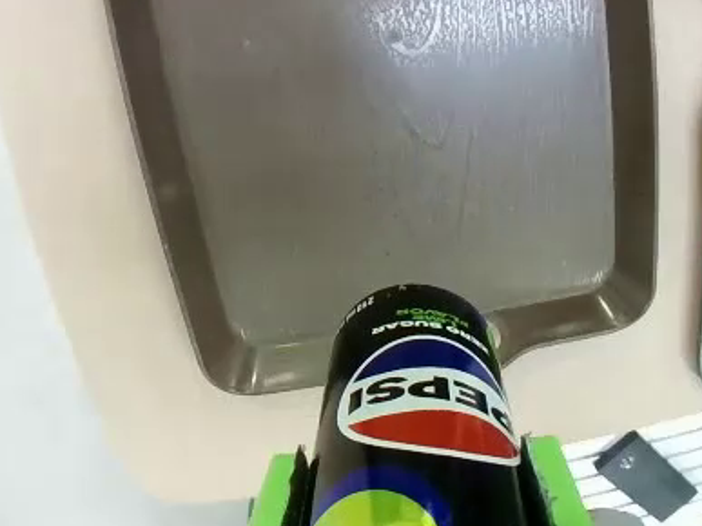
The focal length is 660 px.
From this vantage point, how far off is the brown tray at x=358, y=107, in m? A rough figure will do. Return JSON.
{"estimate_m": 0.36}
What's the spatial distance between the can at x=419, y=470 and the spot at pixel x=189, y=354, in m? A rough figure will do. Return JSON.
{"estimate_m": 0.32}
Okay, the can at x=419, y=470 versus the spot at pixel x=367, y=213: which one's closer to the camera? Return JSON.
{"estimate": "can at x=419, y=470"}
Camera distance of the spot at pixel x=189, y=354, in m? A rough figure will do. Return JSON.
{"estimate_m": 0.41}
